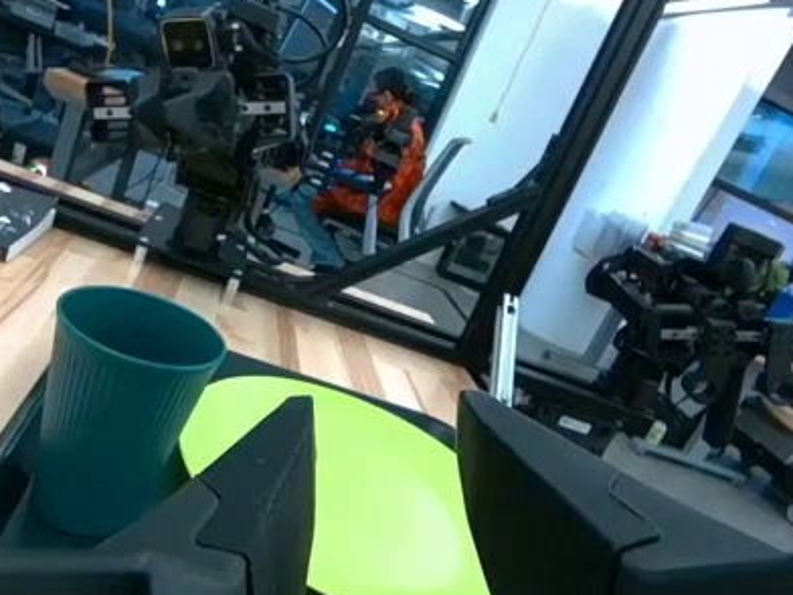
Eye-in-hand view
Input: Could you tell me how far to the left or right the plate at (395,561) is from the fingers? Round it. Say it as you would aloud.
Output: Right three centimetres.
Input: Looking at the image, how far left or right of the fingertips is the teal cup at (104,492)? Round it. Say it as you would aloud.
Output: Left eleven centimetres.
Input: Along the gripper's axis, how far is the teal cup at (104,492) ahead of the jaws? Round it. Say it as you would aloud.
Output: Sixteen centimetres.
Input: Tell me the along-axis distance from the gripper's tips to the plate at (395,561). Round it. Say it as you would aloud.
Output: Twenty-two centimetres.
